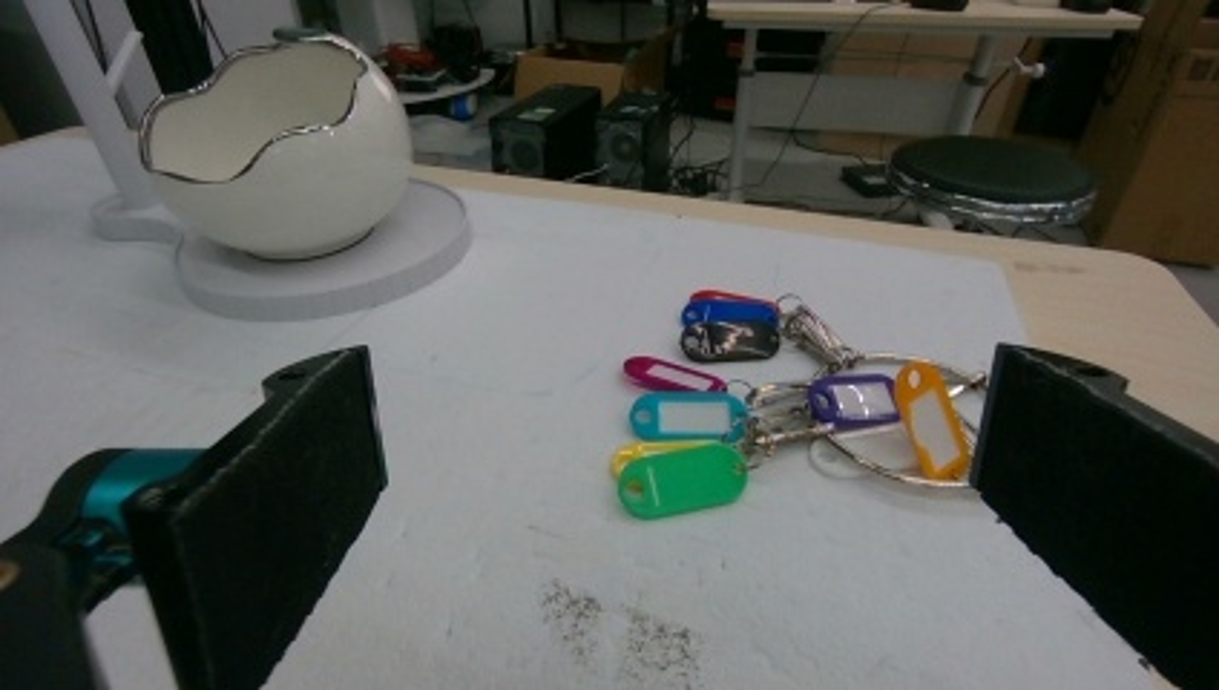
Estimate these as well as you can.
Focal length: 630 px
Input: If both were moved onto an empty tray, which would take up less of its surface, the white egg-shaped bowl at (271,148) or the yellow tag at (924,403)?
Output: The yellow tag.
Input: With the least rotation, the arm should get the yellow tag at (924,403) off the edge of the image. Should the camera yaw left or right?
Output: Left.
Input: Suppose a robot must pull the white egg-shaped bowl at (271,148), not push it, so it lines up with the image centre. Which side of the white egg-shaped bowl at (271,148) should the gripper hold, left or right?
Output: Right.
